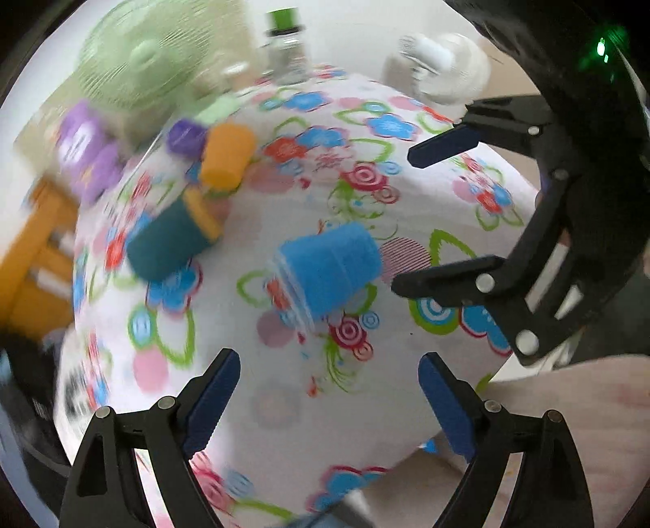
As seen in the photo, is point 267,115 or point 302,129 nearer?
point 302,129

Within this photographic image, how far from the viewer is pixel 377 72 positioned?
62.0cm

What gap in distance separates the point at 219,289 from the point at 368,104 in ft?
1.278

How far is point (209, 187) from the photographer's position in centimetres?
30.0

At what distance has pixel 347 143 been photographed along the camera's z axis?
31.2 cm

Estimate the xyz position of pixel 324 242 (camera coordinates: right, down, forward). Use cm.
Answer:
(-0.2, -2.9, 17.8)

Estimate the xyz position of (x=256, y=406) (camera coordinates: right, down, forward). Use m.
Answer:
(-0.062, 0.110, 0.196)

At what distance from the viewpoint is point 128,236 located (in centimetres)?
28.6

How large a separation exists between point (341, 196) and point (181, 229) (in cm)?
17.7

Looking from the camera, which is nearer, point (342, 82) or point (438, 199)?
point (438, 199)

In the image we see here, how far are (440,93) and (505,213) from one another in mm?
585

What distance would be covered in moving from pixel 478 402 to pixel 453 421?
0.011m

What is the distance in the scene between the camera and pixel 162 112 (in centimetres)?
38.2

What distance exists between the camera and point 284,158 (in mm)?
308

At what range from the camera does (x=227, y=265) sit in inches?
9.89

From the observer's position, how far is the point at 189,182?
12.29 inches

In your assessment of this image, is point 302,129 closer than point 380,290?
No

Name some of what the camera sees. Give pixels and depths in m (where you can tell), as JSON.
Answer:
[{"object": "blue fuzzy cup", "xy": [331, 272], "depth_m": 0.173}, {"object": "flowered tablecloth", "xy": [284, 406], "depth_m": 0.195}, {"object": "white fan", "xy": [443, 65]}]
